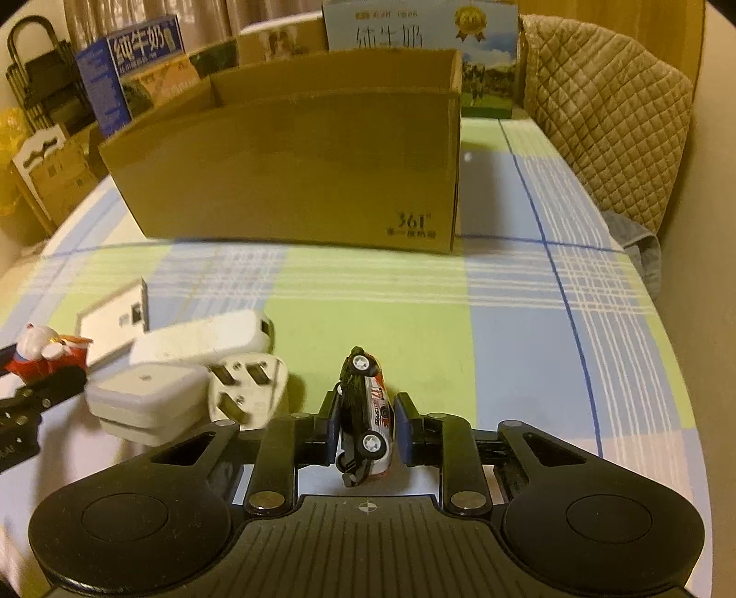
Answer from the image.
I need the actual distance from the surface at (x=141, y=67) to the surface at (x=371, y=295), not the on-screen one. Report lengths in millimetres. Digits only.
626
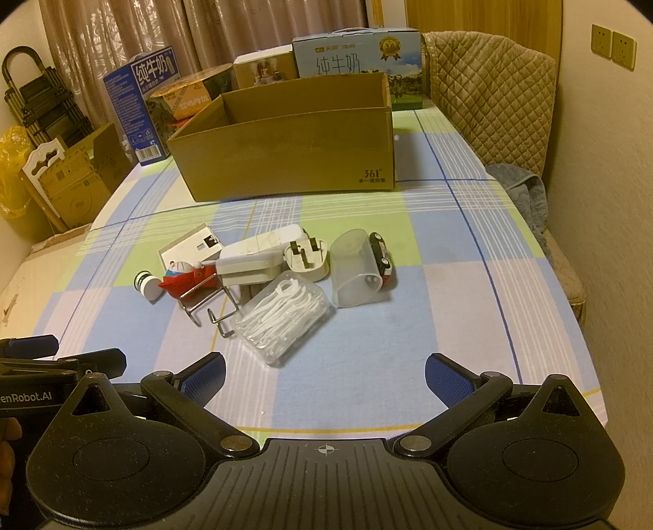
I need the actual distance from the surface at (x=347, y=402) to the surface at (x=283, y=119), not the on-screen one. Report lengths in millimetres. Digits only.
338
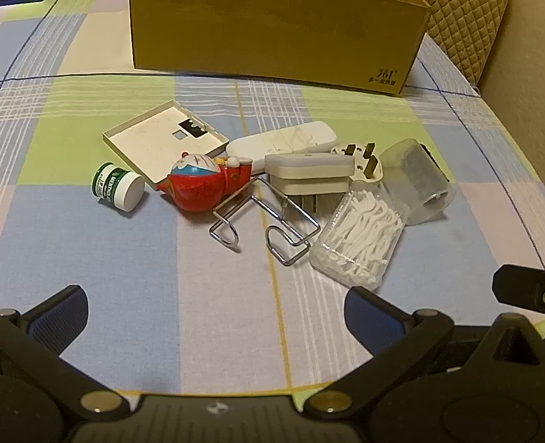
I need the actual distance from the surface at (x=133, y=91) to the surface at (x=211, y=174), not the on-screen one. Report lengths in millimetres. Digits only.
187
